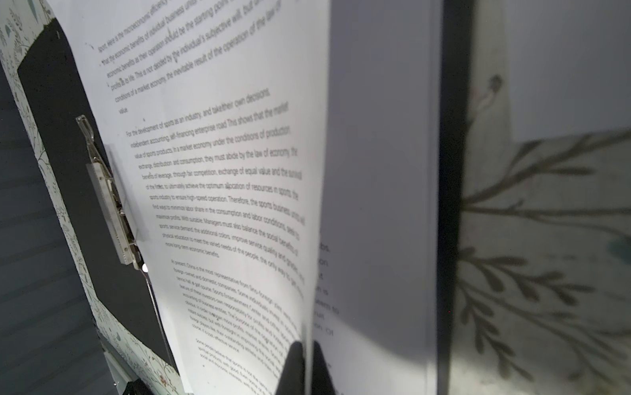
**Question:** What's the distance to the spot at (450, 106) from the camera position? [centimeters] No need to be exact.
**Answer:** The depth is 7 centimeters.

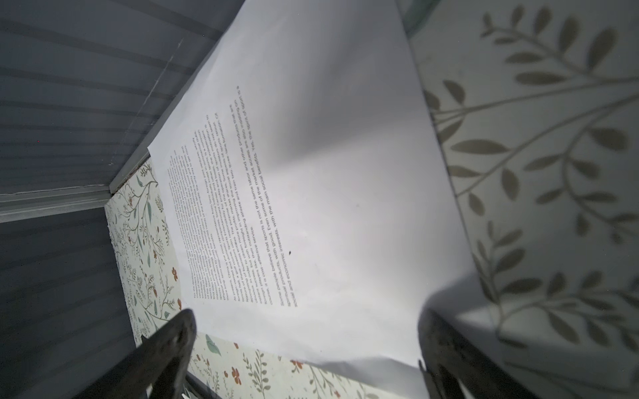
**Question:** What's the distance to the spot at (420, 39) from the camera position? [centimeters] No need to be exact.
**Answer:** The depth is 8 centimeters.

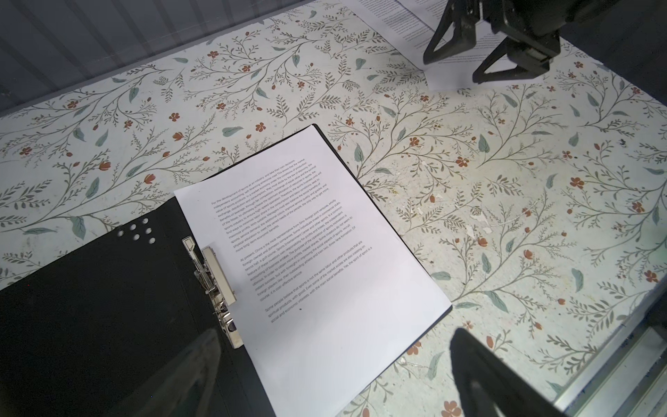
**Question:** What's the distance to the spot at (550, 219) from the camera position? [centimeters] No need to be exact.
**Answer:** The depth is 32 centimeters.

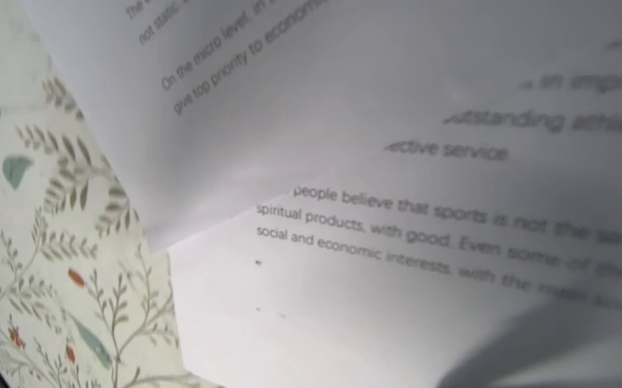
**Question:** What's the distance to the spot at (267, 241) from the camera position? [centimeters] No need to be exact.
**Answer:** The depth is 10 centimeters.

